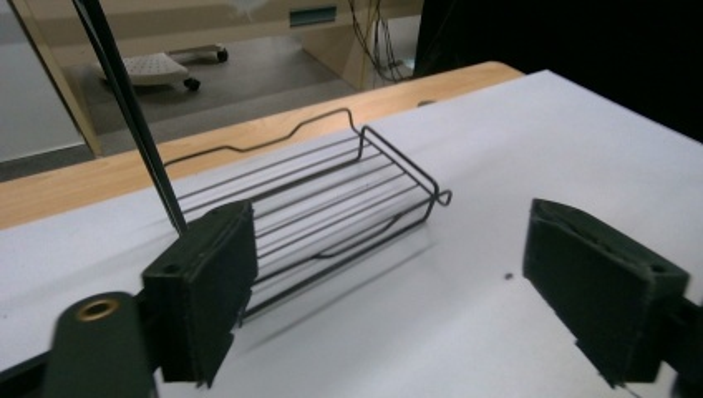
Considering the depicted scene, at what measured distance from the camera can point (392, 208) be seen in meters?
0.346

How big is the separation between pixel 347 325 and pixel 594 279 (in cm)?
20.4

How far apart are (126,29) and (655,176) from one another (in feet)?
4.465

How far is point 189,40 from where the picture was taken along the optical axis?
48.64 inches

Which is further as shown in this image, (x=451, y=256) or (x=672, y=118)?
(x=672, y=118)

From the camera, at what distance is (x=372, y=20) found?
1572 mm

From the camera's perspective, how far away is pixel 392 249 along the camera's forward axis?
30.8 cm

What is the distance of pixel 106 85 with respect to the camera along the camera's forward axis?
159.4 centimetres

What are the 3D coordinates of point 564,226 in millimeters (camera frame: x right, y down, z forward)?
(48, 6, 79)

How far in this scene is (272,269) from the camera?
282 mm

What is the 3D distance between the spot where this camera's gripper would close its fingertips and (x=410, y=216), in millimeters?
231

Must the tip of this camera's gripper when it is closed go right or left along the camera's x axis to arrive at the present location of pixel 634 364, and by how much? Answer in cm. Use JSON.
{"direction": "right", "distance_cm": 4.2}

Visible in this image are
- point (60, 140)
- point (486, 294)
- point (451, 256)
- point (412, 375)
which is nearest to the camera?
point (412, 375)

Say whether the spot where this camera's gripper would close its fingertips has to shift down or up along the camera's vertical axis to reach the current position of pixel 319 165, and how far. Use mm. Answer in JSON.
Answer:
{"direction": "up", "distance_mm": 42}

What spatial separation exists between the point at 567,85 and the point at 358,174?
452mm

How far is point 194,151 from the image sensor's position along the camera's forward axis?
0.407m

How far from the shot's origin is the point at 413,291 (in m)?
0.280

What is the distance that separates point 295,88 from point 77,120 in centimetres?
91.1

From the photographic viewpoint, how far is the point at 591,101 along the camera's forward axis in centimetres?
56.0

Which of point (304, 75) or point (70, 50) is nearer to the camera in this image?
point (70, 50)

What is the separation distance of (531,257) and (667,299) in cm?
3.1

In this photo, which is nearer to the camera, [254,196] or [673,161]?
[254,196]

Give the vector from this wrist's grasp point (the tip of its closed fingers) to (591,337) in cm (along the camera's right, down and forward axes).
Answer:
(4.0, 2.2, -3.8)

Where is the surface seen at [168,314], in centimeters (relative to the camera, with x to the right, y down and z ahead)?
(-3.2, 2.0, 6.2)

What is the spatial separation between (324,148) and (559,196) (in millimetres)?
260

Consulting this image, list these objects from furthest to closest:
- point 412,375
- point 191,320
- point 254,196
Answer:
1. point 254,196
2. point 412,375
3. point 191,320

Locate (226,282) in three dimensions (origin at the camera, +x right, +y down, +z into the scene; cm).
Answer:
(-2.6, 1.8, 7.5)
